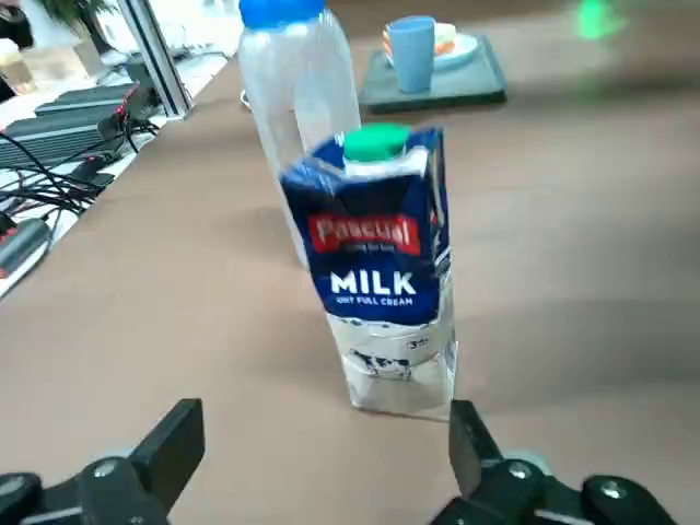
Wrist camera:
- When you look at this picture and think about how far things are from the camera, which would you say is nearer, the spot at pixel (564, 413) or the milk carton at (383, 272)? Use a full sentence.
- In the comparison between the spot at pixel (564, 413) and the milk carton at (383, 272), the closer to the camera is the milk carton at (383, 272).
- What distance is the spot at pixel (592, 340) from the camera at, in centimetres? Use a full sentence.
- The z-distance from the camera to the spot at pixel (592, 340) is 33.1 cm.
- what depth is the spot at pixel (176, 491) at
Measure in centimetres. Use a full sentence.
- The spot at pixel (176, 491) has a depth from the camera of 12.0 cm.
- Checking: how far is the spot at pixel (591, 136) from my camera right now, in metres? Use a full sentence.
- The spot at pixel (591, 136) is at a depth of 0.561 m.
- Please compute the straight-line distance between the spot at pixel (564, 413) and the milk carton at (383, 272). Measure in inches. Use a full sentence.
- The real-world distance between the spot at pixel (564, 413) and the milk carton at (383, 272) is approximately 7.0 in.
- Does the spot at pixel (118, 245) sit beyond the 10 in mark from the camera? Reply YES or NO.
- YES
